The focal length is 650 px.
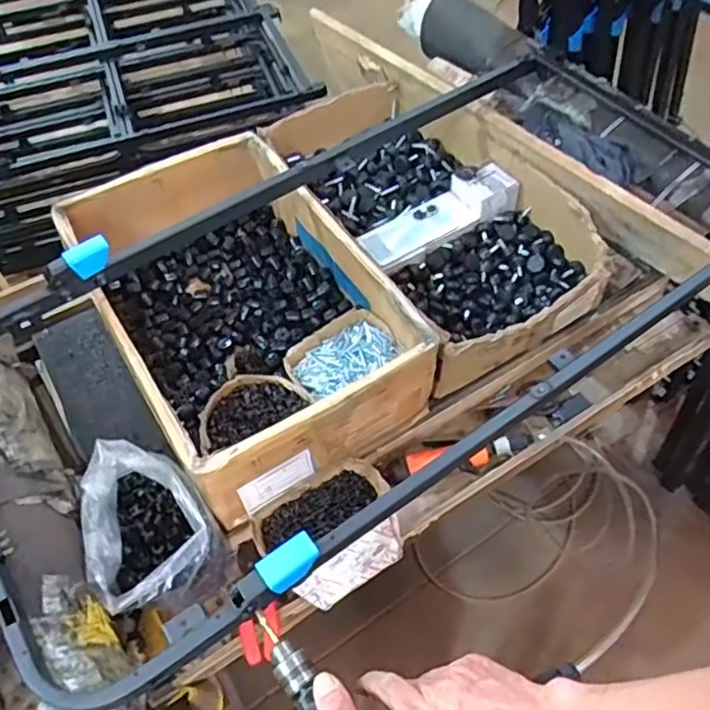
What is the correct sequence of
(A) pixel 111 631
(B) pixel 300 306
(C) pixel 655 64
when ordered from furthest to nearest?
(C) pixel 655 64 > (B) pixel 300 306 > (A) pixel 111 631

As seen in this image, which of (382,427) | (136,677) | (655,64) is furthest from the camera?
(655,64)

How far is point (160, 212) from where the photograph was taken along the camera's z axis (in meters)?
1.057

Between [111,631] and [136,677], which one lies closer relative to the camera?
[136,677]

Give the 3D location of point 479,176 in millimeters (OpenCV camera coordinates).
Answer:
(209, -298, 1086)

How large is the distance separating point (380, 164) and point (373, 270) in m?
0.415

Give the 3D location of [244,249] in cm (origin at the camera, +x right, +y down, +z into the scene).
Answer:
(-19.0, -18.1, 111.3)

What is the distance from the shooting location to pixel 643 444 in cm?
166.7

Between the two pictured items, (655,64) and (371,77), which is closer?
(371,77)

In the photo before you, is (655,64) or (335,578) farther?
(655,64)

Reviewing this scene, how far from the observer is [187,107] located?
2.238m

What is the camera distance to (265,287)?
1.060 m

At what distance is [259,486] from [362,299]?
34.1 centimetres

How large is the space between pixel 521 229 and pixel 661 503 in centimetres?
81.6

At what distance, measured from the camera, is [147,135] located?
1.861 metres

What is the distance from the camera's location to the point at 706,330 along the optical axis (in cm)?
105.4

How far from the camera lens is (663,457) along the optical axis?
1.652 m

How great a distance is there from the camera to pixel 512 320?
1.021 metres

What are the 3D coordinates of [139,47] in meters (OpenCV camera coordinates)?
(-0.720, -1.028, 2.172)

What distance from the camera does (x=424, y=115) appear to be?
1.213m

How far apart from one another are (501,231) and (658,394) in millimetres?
933

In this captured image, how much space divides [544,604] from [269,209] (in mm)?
1007

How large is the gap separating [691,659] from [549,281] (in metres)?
0.877
